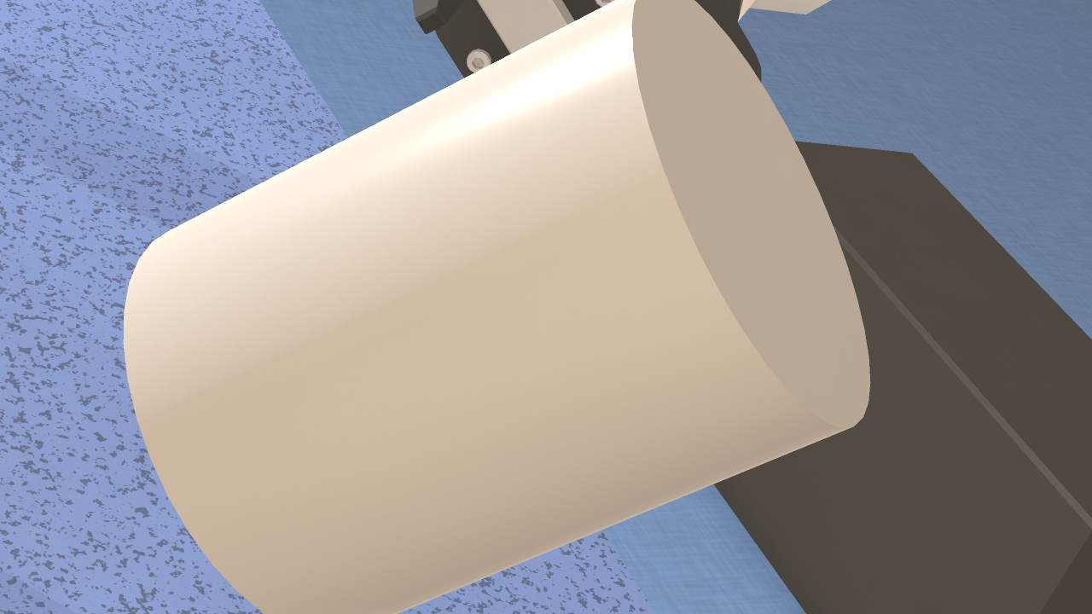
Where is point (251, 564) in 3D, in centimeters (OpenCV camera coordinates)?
(-4.7, 4.1, 34.4)

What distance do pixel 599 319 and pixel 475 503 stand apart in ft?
0.129

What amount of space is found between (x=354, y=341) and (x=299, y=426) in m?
0.017

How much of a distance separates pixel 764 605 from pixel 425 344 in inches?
62.40

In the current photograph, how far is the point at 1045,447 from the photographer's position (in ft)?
5.515

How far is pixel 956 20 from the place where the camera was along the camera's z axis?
3.341 metres

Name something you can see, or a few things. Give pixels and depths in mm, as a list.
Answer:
- mug (496,321): 317 mm

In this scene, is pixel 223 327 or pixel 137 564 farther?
pixel 137 564

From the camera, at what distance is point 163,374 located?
34.1 centimetres

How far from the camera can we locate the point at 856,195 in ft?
6.378

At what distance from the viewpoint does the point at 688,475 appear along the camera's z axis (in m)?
0.333

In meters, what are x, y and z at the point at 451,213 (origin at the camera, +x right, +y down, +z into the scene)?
(-0.014, -0.014, 0.322)

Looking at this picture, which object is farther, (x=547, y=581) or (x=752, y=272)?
(x=547, y=581)

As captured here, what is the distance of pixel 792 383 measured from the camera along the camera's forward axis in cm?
31.9

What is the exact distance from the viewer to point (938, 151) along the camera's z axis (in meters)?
2.875

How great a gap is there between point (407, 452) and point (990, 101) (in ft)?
9.409

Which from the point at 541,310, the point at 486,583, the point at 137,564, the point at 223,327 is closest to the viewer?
the point at 541,310

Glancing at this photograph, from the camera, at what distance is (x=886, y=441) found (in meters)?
1.801
